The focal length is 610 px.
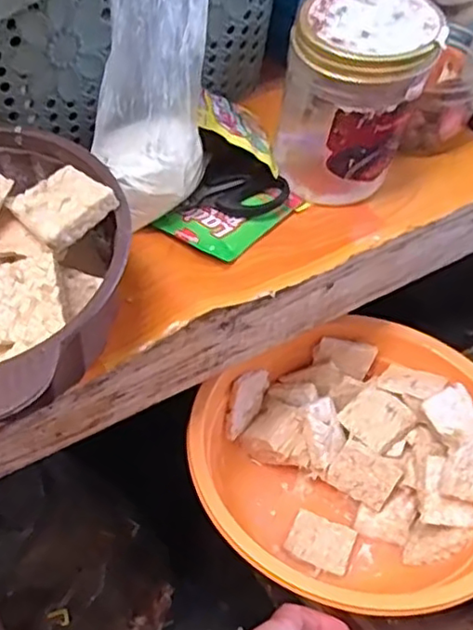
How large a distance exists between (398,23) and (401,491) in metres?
0.356

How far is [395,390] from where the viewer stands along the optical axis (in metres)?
0.576

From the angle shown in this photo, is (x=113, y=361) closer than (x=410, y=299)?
Yes

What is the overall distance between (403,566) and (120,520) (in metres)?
0.400

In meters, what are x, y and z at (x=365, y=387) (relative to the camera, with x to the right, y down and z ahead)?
(0.117, 0.073, 0.598)

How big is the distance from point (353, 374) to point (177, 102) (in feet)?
1.029

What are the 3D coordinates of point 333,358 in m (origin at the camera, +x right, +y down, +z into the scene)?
(0.087, 0.046, 0.600)

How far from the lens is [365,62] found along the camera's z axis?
0.417m

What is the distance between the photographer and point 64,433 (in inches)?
16.32

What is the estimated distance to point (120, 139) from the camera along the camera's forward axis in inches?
16.81

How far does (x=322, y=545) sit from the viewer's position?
0.540m

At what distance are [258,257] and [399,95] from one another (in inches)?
5.03

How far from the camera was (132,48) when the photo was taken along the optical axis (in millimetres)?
395

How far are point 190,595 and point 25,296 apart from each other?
0.647m

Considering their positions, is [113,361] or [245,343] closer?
[113,361]

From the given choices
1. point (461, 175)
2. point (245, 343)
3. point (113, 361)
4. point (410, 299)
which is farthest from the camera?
point (410, 299)

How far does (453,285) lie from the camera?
2.829 feet

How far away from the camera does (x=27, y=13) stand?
0.402 metres

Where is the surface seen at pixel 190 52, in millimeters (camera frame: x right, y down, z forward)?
(-33, -155, 402)

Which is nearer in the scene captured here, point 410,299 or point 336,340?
point 336,340

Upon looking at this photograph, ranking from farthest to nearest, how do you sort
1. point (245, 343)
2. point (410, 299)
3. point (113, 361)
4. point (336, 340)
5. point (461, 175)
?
point (410, 299), point (336, 340), point (461, 175), point (245, 343), point (113, 361)

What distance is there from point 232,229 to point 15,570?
1.785 ft

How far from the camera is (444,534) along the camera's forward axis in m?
0.528
